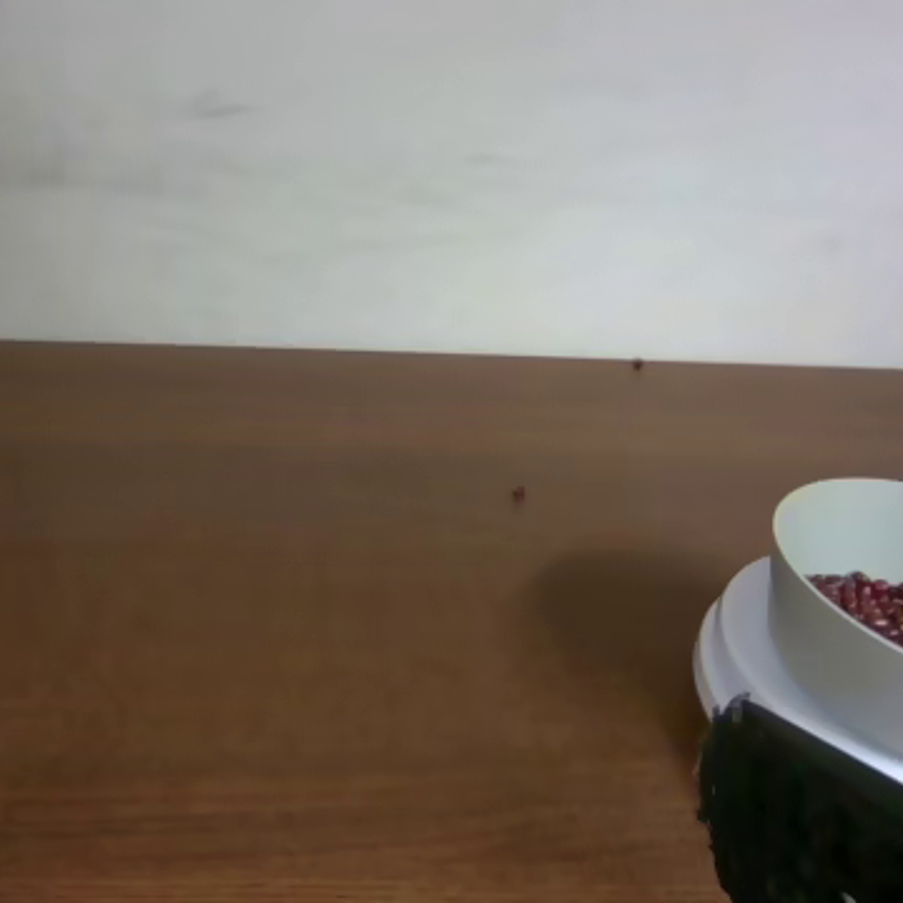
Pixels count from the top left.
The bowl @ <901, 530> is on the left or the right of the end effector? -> My answer: right.
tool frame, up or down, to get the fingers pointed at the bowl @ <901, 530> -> You'd move down.
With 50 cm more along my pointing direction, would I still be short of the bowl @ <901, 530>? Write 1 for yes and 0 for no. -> 0
